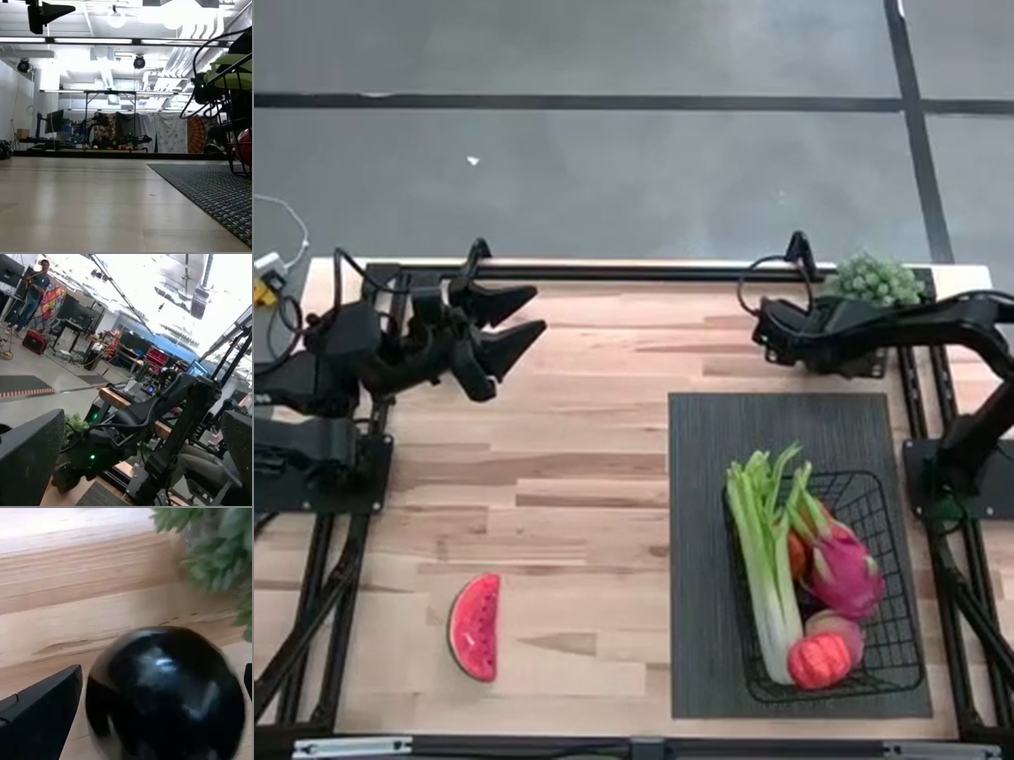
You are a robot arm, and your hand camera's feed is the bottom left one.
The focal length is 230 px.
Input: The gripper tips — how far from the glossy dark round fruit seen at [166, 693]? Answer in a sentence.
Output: I'd put it at 0.033 meters.
